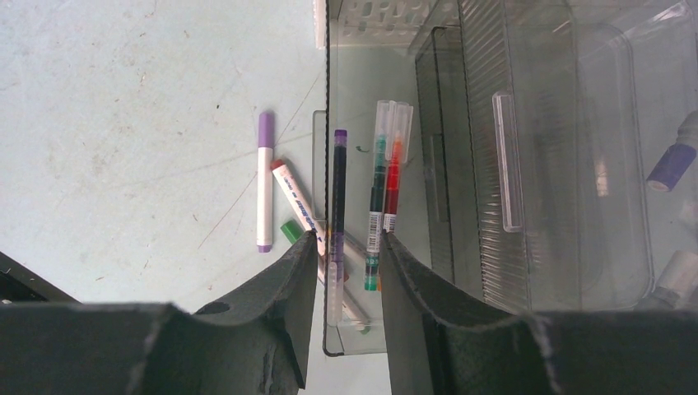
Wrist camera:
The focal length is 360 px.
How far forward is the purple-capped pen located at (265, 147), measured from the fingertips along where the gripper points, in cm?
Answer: ~15cm.
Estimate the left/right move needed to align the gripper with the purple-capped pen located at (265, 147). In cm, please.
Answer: Left by 7cm.
